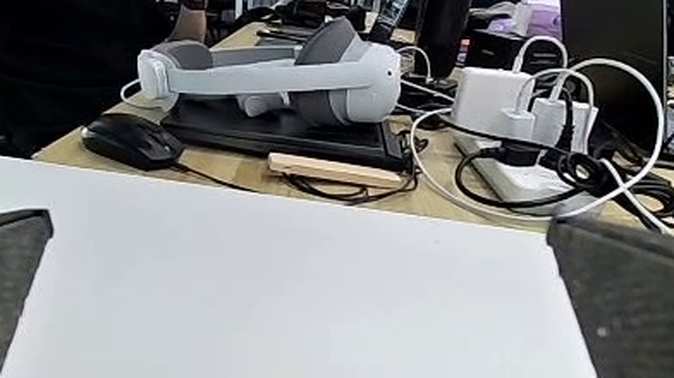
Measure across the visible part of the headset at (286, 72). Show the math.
Physical span ≈ 28.0 cm
Opposite edges: (140, 72), (399, 72)
Apparent span = 399 - 140 = 259 px
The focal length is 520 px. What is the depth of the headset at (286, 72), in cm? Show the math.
Depth = focal length × physical span / apparent span = 520 × 28.0 / 259 = 56.2 cm
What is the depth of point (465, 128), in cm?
59.5
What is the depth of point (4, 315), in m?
0.078
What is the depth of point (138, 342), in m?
0.284
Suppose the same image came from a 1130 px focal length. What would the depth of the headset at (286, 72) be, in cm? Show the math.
Depth = focal length × physical span / apparent span = 1130 × 28.0 / 259 = 122.2 cm
